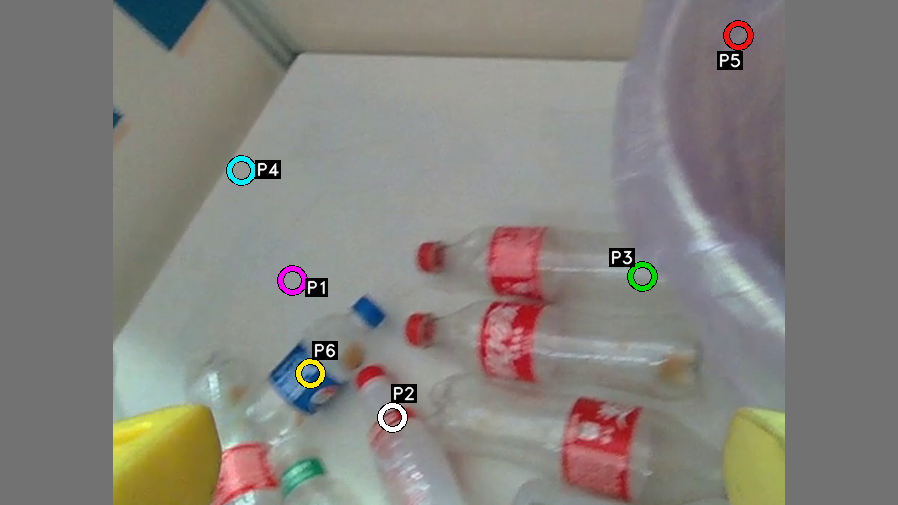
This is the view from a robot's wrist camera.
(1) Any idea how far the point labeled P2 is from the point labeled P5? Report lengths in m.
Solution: 0.370 meters
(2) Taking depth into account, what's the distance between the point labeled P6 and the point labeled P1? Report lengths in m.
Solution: 0.168 meters
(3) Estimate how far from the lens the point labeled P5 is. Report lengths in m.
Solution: 0.251 meters
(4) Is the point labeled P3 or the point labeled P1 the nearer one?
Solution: the point labeled P3
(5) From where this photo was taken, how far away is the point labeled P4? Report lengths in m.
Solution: 0.810 meters
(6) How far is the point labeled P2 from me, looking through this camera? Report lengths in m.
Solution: 0.482 meters
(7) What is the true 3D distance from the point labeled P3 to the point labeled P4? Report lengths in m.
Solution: 0.583 meters
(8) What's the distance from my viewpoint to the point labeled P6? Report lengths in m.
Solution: 0.526 meters
